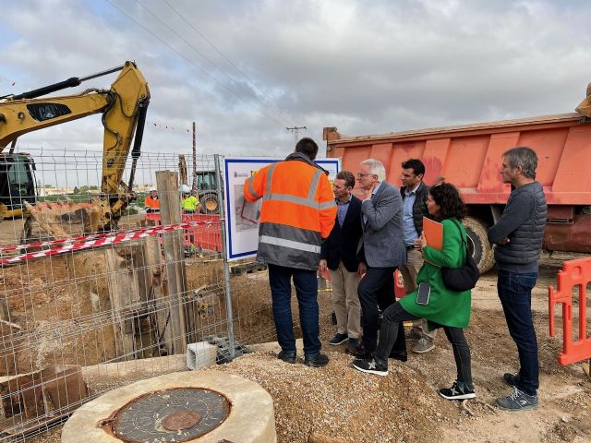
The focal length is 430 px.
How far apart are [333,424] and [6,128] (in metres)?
8.09

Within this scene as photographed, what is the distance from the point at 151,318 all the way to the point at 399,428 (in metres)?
4.37

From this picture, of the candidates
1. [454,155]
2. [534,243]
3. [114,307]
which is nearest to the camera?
[534,243]

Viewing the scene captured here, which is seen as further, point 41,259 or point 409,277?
point 41,259

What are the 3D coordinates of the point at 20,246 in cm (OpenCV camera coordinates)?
(-198, 18, 308)

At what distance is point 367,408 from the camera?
10.4ft

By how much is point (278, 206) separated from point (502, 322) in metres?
3.56

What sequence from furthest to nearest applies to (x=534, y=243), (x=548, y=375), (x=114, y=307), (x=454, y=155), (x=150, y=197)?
(x=454, y=155)
(x=114, y=307)
(x=150, y=197)
(x=548, y=375)
(x=534, y=243)

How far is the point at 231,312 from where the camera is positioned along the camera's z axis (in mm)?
4117

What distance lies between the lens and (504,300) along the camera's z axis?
3322 mm

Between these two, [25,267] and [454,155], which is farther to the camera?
[454,155]

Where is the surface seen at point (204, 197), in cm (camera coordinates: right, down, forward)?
(-110, -30, 516)

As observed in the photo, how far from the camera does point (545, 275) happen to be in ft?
26.0

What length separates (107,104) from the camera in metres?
8.43

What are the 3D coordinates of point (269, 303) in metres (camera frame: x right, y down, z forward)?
(-0.41, 1.26, 6.61)

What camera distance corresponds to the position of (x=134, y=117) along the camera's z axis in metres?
8.52

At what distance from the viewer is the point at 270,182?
3.55 meters

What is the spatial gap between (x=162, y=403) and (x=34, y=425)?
4.87 feet

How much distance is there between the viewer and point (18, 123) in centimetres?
792

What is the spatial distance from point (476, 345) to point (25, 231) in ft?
20.7

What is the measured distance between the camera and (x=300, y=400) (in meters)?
3.12

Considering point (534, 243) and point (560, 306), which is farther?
point (560, 306)

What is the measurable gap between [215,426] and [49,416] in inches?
75.0
